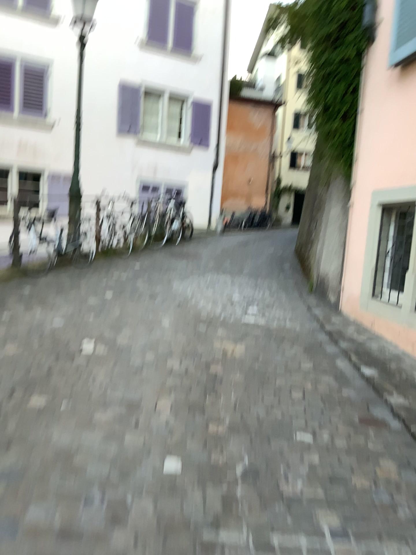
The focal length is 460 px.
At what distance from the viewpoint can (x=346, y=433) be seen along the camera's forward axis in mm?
2600

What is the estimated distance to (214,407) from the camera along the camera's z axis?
2746 millimetres

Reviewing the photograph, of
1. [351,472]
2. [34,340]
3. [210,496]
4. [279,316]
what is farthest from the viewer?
[279,316]

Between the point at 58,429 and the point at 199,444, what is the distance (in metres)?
0.70

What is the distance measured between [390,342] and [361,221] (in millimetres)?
1317

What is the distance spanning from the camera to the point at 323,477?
85.7 inches

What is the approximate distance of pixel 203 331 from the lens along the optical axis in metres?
4.09

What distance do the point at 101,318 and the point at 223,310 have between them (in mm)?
1292

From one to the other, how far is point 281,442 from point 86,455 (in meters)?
1.00

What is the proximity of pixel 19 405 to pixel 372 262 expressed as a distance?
355 centimetres

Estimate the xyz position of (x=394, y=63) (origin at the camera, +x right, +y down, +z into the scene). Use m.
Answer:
(1.72, -1.92, 4.26)

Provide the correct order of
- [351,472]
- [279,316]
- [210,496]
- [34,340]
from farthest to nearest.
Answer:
[279,316] > [34,340] > [351,472] > [210,496]

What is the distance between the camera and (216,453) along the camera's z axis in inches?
89.1

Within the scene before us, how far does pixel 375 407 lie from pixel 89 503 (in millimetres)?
1912

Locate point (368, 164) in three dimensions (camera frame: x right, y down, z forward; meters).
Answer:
(1.64, -1.09, 4.72)

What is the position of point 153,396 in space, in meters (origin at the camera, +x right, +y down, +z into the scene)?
(-0.32, 0.75, 2.79)

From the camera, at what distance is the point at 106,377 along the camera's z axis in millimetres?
2965

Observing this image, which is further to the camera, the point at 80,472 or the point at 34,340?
the point at 34,340

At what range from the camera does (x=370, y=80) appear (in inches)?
181

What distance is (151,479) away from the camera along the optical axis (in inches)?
79.1

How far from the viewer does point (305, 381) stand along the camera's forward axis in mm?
3250

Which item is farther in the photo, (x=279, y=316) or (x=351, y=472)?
(x=279, y=316)
